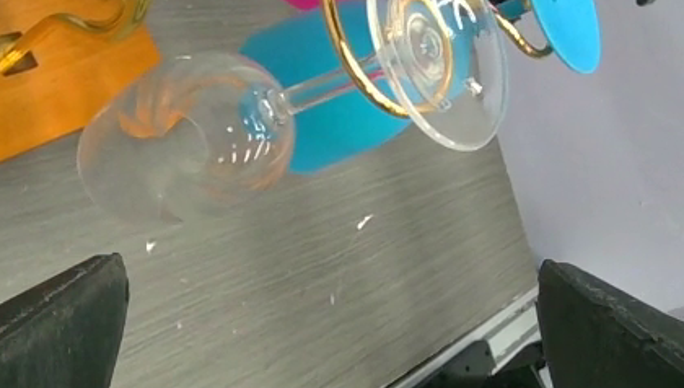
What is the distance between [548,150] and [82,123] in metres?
0.611

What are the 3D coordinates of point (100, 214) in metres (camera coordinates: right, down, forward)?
(-0.169, 0.014, 0.491)

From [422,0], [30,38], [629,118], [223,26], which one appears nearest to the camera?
[422,0]

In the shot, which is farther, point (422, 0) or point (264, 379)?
point (264, 379)

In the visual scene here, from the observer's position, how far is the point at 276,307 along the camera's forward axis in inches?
23.06

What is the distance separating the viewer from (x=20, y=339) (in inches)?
3.95

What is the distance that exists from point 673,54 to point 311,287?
1.592 ft

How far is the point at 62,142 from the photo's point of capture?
48.3 centimetres

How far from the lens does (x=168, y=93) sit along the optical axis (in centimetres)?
26.5

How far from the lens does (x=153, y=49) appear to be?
0.527 m

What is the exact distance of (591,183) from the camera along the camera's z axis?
0.872 meters

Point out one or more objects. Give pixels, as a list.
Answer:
- clear hanging glass (189,129)

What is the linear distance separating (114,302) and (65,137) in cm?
37.8

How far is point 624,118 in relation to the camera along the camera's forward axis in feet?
2.712

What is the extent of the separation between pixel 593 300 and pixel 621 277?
824 mm

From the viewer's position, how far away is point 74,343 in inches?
4.75

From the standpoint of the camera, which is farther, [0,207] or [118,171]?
[0,207]

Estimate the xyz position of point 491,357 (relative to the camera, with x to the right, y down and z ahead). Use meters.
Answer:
(0.163, 0.178, 0.769)
